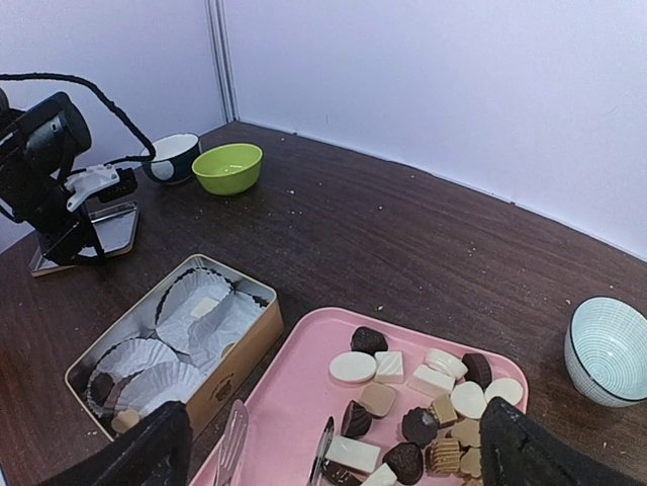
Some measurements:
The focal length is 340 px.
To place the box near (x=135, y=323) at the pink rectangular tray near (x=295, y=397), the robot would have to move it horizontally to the right in the image.
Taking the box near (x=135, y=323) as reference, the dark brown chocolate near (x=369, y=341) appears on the right side in the photo.
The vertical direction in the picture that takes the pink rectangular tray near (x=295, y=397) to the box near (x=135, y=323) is up.
